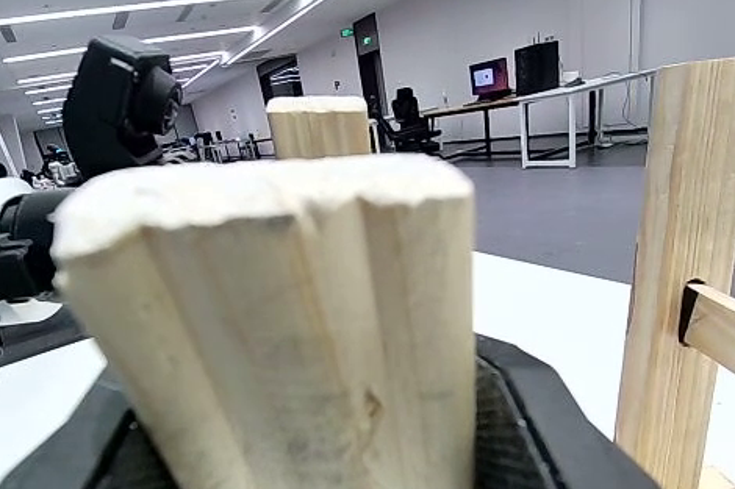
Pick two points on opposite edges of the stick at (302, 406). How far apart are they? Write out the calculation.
Real size ≈ 4.5 cm
Endpoints: (139, 409), (473, 404)
Size in pixels = √((473 − 139)² + (409 − 404)²) = 334 px
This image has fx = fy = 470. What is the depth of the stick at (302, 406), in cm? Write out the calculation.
Distance from the camera = focal length × real size / size in pixels = 470 × 4.5 / 334 = 6.3 cm
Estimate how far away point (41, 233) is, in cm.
19.5
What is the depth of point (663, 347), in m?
0.21
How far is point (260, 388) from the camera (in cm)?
6.2
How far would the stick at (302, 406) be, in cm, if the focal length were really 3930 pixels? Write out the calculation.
Distance from the camera = focal length × real size / size in pixels = 3930 × 4.5 / 334 = 52.9 cm
